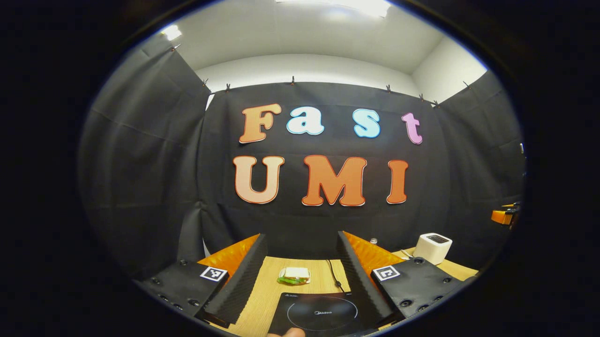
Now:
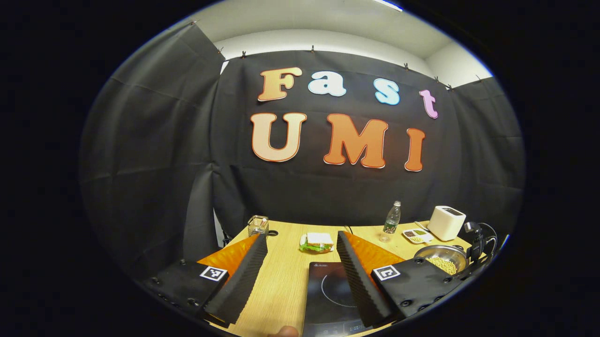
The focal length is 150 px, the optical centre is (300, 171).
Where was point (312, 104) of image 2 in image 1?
[291, 145]
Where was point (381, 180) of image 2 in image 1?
[362, 216]
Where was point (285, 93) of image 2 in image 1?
[264, 135]
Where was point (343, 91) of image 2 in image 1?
[321, 128]
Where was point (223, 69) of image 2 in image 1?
[209, 103]
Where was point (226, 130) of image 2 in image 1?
[211, 169]
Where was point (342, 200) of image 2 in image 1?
[322, 237]
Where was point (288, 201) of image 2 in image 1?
[270, 238]
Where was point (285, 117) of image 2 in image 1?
[264, 160]
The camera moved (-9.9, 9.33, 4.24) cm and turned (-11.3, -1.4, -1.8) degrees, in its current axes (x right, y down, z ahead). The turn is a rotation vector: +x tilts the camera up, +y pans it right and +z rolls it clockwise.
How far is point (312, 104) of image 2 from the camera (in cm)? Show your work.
Same point in image 1: (291, 145)
Lens distortion: too large to triangulate
Estimated depth ≈ 76.7 cm
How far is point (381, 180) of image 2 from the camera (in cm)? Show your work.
Same point in image 1: (362, 216)
Lens distortion: too large to triangulate
Estimated depth ≈ 78.0 cm
